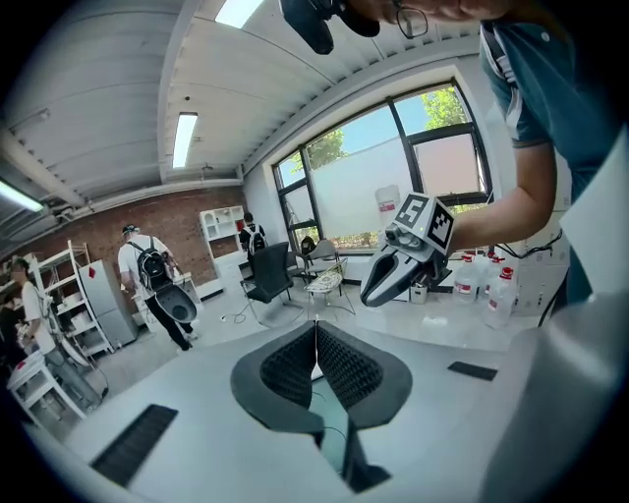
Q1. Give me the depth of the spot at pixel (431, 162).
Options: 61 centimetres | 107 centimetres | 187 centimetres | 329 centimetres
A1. 187 centimetres

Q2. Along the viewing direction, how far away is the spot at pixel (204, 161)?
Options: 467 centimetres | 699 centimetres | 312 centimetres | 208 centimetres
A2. 312 centimetres

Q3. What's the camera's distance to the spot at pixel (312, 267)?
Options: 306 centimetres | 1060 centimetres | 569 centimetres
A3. 306 centimetres

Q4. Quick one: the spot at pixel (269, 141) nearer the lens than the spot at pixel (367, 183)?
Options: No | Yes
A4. No

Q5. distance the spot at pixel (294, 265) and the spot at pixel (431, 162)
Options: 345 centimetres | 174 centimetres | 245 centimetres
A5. 345 centimetres

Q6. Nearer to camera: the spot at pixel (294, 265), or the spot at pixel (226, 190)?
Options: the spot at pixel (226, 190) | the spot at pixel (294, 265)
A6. the spot at pixel (294, 265)

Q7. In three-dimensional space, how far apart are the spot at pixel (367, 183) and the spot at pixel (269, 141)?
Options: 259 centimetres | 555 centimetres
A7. 259 centimetres

